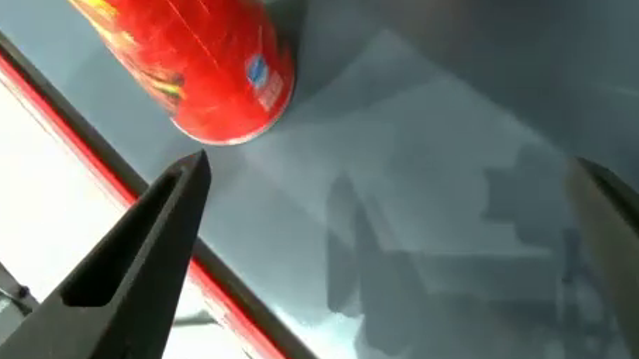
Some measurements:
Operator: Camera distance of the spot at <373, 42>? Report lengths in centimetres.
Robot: The camera sees the spot at <373, 42> at a depth of 24.9 cm.
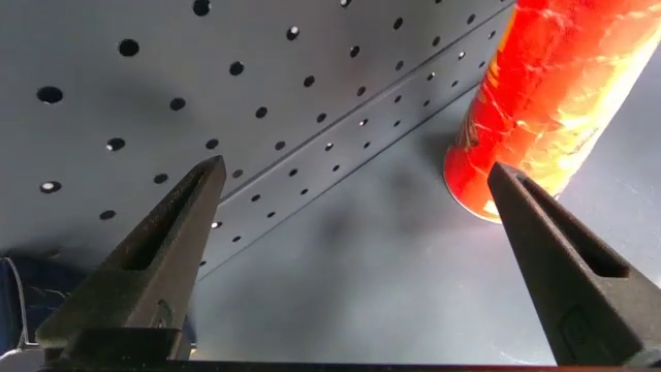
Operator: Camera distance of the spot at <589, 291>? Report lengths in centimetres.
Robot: The camera sees the spot at <589, 291> at a depth of 7.7 cm.
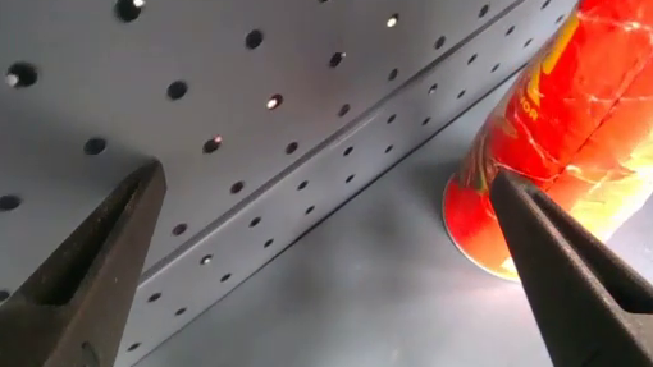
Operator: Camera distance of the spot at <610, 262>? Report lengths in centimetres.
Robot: The camera sees the spot at <610, 262> at a depth of 9.2 cm.
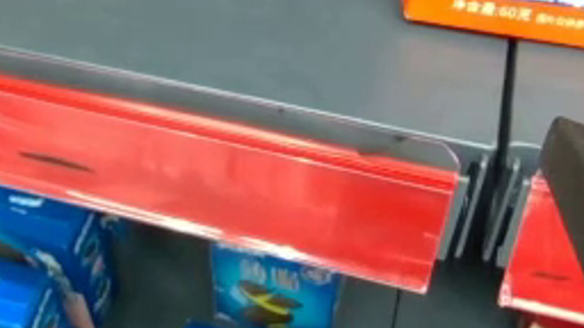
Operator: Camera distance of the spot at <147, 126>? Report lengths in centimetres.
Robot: The camera sees the spot at <147, 126> at a depth of 23.6 cm.
